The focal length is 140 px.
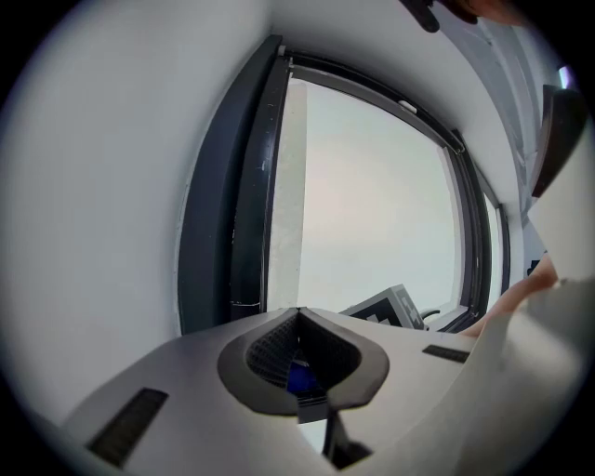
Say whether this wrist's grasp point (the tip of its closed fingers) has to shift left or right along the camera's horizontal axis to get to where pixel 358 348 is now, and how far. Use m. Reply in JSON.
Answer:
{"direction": "right", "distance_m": 0.020}

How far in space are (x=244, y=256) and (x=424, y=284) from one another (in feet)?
1.61

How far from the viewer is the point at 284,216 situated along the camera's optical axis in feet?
0.85

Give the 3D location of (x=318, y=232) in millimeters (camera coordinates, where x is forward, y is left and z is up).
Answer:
(270, -42, 11)

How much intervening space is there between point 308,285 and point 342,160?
291 millimetres

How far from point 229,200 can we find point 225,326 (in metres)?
0.12

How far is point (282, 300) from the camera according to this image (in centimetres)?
24.5

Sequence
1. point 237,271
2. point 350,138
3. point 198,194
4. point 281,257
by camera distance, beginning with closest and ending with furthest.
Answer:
1. point 198,194
2. point 237,271
3. point 281,257
4. point 350,138

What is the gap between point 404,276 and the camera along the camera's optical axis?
0.31 meters

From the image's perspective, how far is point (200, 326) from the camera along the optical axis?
4.35 inches

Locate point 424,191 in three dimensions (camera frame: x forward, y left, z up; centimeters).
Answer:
(35.8, -42.4, 15.9)

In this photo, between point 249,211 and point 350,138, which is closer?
point 249,211

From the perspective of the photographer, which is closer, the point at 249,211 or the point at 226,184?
the point at 226,184

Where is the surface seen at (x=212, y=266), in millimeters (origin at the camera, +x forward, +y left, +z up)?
(115, 77, -25)

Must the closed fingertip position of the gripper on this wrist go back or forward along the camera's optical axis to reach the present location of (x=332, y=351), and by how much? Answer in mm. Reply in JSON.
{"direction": "back", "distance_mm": 43}

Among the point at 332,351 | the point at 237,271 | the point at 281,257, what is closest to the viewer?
the point at 332,351

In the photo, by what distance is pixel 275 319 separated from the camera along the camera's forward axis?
85mm

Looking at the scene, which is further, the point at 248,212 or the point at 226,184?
the point at 248,212

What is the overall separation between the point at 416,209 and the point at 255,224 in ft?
1.48

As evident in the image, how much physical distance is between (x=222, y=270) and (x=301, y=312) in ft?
0.30

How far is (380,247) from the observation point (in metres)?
0.30

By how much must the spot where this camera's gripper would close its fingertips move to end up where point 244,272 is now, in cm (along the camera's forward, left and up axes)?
(3.7, 6.5, 1.5)

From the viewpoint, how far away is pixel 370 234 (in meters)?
0.29

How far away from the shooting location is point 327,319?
0.08 meters

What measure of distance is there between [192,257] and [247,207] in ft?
0.25

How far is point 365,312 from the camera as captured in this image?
11.1 centimetres

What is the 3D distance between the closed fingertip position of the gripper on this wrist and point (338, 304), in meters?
0.20
